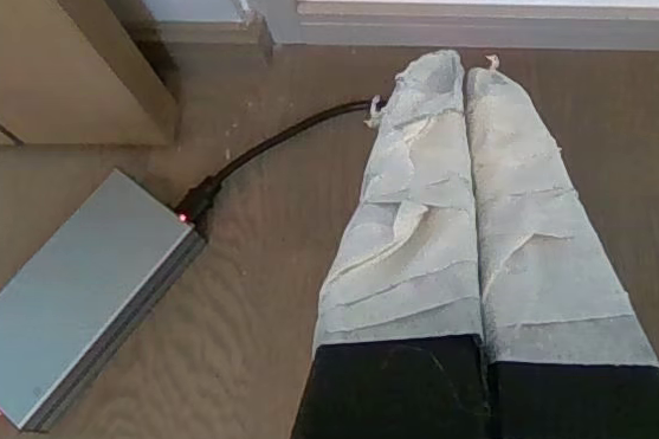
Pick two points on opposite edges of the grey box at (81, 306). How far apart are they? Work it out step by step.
Real size ≈ 11.0 cm
Edges: (31, 259), (120, 342)
Size in the image = √((120 - 31)² + (342 - 259)²) = 122 px
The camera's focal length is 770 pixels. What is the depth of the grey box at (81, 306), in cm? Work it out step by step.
Depth = focal length × real size / size in the image = 770 × 11.0 / 122 = 69.4 cm
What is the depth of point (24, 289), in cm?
67.7
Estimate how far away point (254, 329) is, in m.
0.698
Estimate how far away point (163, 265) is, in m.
0.682
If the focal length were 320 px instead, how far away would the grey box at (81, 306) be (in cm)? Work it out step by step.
Depth = focal length × real size / size in the image = 320 × 11.0 / 122 = 28.9 cm
